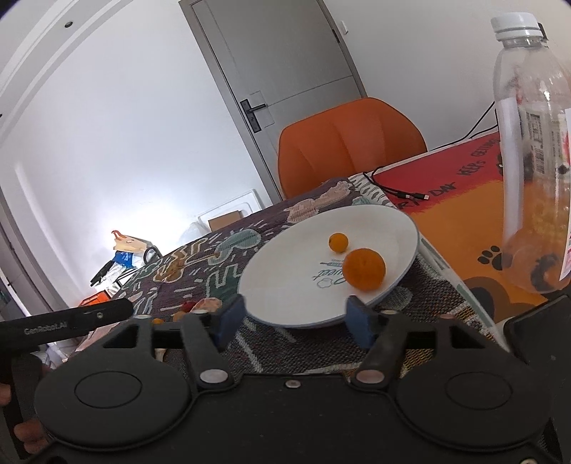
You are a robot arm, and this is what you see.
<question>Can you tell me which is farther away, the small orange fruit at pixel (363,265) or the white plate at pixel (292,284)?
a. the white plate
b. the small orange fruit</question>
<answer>a.</answer>
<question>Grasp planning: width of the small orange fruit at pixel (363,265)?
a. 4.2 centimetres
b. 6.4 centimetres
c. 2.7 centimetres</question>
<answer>a.</answer>
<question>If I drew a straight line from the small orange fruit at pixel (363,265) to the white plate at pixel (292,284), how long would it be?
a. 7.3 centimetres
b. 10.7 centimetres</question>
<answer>b.</answer>
